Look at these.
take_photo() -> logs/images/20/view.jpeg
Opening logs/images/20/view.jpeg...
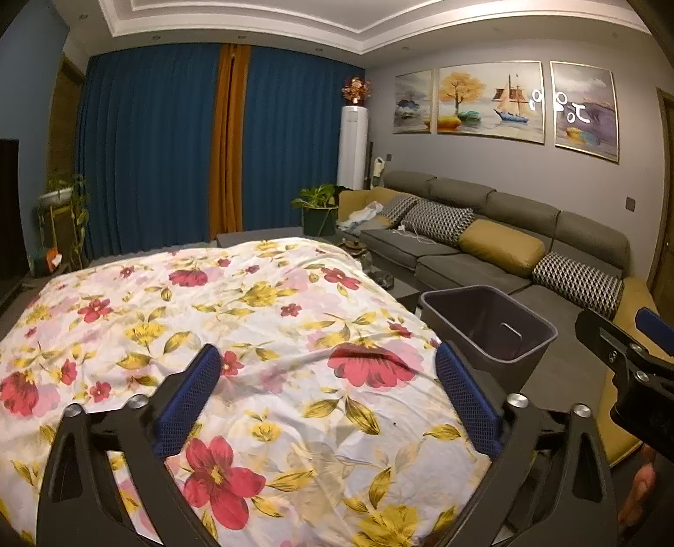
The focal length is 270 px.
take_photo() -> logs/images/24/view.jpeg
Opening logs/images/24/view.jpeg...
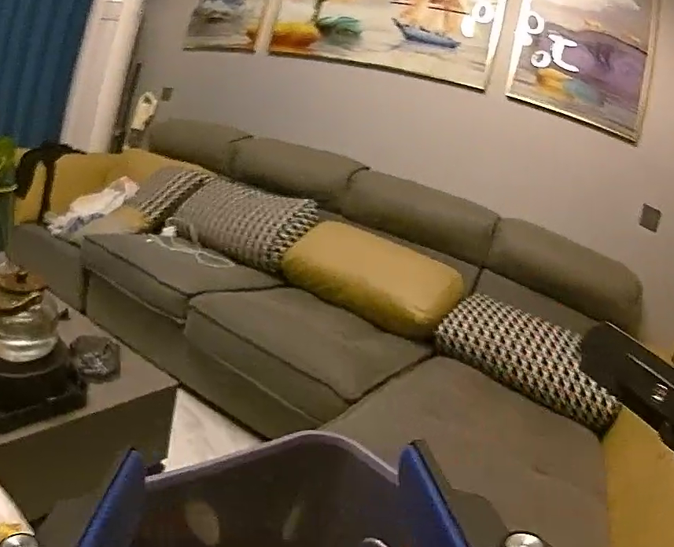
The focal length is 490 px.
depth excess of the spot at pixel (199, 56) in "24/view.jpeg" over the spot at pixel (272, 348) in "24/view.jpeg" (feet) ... 4.3
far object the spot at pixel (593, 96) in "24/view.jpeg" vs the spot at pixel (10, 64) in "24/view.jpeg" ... spot at pixel (10, 64) in "24/view.jpeg"
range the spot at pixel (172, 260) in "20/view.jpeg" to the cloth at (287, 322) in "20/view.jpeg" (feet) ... 1.1
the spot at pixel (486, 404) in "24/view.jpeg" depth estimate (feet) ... 4.1
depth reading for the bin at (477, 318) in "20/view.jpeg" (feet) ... 1.9
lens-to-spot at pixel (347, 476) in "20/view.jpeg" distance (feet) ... 0.6
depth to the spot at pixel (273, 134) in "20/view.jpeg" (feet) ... 9.1
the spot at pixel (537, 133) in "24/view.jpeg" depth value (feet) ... 6.1
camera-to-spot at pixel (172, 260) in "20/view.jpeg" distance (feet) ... 1.6
